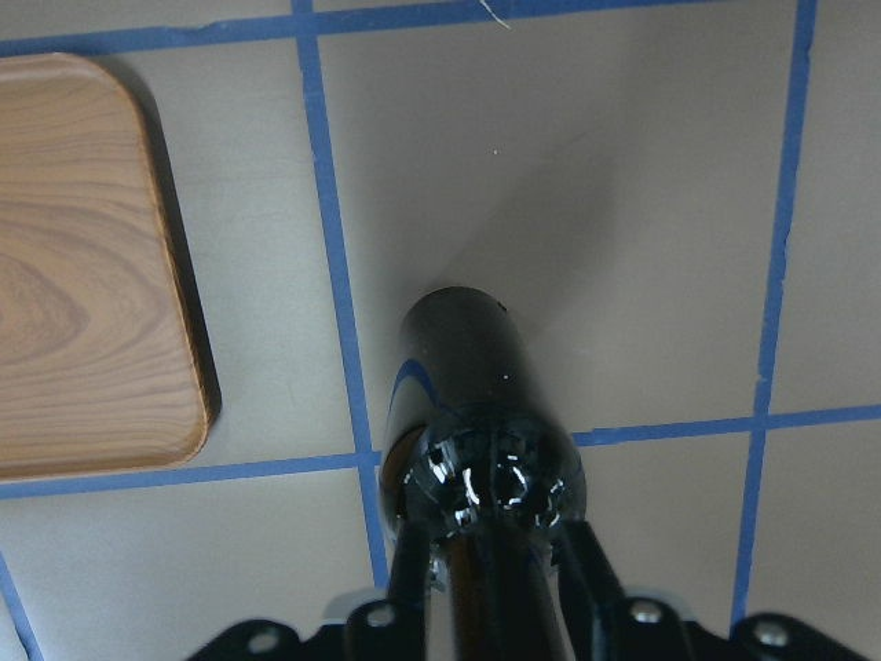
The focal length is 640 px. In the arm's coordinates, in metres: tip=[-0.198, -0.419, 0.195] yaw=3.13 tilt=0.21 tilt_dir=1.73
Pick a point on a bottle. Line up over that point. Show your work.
Bottle: at (460, 357)
Going straight down, the gripper lands at: (480, 479)
Offset right in the picture: about -0.002 m
Offset up in the picture: about 0.014 m
Picture right, in the arm's axes = (cos(yaw), sin(yaw)) = (cos(3.13), sin(3.13)) = (-1.000, 0.012)
Picture up, in the arm's axes = (-sin(yaw), cos(yaw)) = (-0.012, -1.000)
Move = offset right * picture right + offset up * picture up = -0.002 * (-1.000, 0.012) + 0.014 * (-0.012, -1.000) = (0.002, -0.014) m
New position = tip + move = (-0.198, -0.419) + (0.002, -0.014) = (-0.196, -0.433) m
Distance to move = sqrt(0.002^2 + (-0.014)^2) = 0.014 m
Lined up to begin with (within 0.02 m)? 0.014 < 0.02, so yes
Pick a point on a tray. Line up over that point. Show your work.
Tray: at (84, 274)
Going straight down, the gripper lands at: (480, 479)
Offset right in the picture: about -0.196 m
Offset up in the picture: about 0.033 m
Picture right, in the arm's axes = (cos(yaw), sin(yaw)) = (cos(3.13), sin(3.13)) = (-1.000, 0.012)
Picture up, in the arm's axes = (-sin(yaw), cos(yaw)) = (-0.012, -1.000)
Move = offset right * picture right + offset up * picture up = -0.196 * (-1.000, 0.012) + 0.033 * (-0.012, -1.000) = (0.196, -0.035) m
New position = tip + move = (-0.198, -0.419) + (0.196, -0.035) = (-0.002, -0.454) m
Distance to move = sqrt(0.196^2 + (-0.035)^2) = 0.199 m
Lined up to begin with (within 0.02 m)? 0.199 >= 0.02, so no
